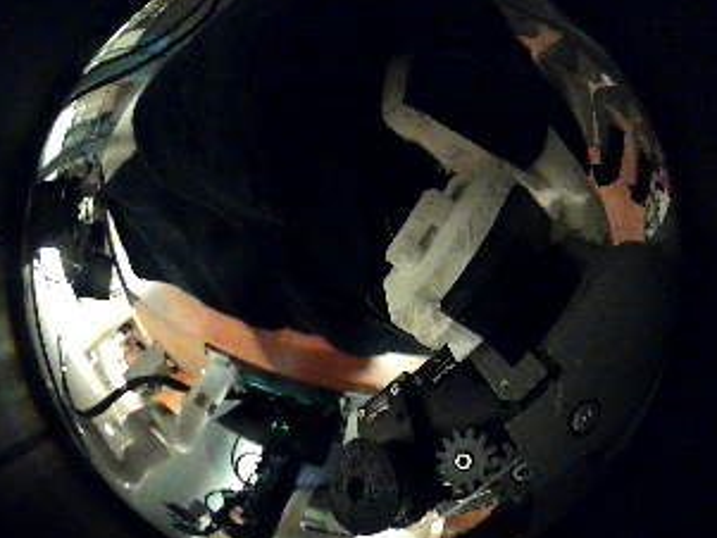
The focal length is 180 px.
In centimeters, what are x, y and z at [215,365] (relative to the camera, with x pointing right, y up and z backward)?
(-43.6, -30.6, -41.6)

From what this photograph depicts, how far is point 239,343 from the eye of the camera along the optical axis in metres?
0.27

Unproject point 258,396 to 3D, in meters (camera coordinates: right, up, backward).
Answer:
(-0.343, -0.452, -0.494)

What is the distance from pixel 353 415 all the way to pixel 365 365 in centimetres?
26.9

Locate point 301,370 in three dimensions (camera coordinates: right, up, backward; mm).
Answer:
(-90, -164, -260)

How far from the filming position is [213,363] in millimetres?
423

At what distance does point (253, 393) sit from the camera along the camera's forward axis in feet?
1.62

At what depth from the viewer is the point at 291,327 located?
21.2 cm

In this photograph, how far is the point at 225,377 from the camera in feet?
1.33

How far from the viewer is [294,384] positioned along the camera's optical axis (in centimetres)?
39.3

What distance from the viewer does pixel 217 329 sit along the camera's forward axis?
10.36 inches

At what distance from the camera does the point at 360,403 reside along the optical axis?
1.202 feet

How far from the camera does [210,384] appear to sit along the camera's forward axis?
362mm
